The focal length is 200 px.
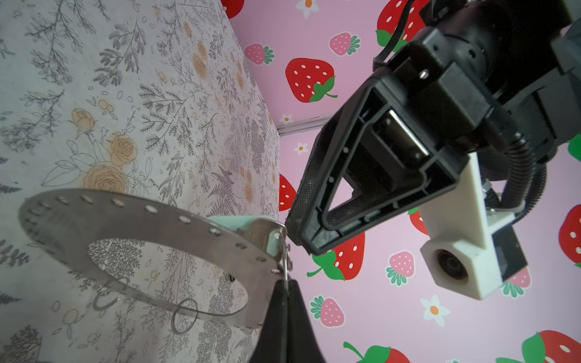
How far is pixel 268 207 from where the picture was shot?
617mm

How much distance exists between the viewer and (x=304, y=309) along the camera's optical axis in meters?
0.075

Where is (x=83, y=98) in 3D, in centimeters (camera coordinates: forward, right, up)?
(18.2, -18.3, 6.6)

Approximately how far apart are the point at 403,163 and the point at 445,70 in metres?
0.042

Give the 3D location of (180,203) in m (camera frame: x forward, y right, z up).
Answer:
(0.277, -0.145, -0.034)

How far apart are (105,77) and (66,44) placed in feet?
0.108

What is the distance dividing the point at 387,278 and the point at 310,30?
717mm

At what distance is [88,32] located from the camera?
194 millimetres

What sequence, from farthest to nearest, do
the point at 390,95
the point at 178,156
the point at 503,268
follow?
the point at 178,156, the point at 503,268, the point at 390,95

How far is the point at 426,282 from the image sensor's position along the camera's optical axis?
55.0 centimetres

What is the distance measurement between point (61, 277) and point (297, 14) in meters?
0.691

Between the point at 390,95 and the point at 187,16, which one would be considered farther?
the point at 187,16

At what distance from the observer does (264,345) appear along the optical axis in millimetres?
61

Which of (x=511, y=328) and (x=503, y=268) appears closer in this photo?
(x=503, y=268)

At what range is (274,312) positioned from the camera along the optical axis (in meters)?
0.072

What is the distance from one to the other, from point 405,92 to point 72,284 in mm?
260

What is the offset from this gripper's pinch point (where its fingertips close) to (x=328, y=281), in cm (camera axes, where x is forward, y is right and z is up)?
(51.6, 12.5, -24.3)

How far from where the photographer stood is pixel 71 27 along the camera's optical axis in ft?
0.595

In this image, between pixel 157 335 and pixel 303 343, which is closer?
pixel 303 343

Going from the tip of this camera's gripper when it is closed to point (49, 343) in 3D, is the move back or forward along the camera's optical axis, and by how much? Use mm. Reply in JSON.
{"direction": "forward", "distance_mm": 48}

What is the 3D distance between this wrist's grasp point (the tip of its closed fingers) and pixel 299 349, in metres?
0.036

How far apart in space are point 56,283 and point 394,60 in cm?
26.3

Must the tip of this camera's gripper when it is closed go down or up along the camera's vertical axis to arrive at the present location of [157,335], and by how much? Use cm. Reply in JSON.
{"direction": "down", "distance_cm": 11.1}

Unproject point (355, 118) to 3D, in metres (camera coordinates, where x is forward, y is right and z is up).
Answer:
(0.097, 0.032, 0.026)

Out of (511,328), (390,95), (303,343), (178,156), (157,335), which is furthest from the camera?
(511,328)

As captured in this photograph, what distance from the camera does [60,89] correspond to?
0.547 ft

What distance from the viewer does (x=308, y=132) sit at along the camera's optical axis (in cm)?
89.6
